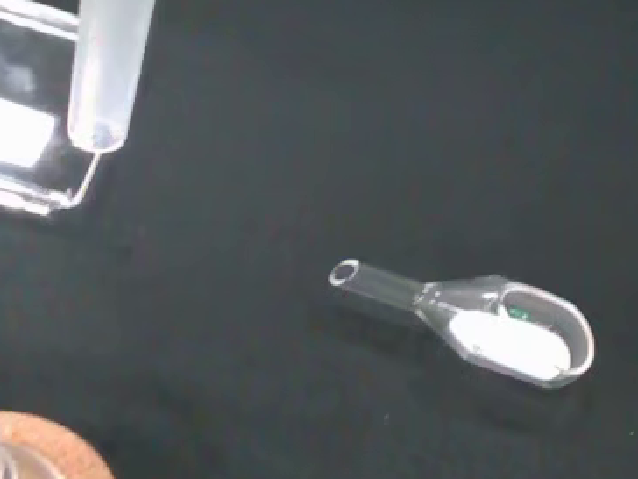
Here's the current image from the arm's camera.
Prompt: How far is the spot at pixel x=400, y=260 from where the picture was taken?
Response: Approximately 51.0 cm

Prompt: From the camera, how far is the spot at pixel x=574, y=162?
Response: Approximately 56.6 cm

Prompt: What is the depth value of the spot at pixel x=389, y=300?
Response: Approximately 48.2 cm

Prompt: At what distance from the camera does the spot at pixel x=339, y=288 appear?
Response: Approximately 49.5 cm

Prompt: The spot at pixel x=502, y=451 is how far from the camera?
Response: Approximately 46.1 cm

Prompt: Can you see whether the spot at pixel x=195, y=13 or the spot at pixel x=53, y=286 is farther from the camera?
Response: The spot at pixel x=195, y=13

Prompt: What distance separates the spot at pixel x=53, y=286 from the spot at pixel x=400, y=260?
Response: Approximately 15.8 cm

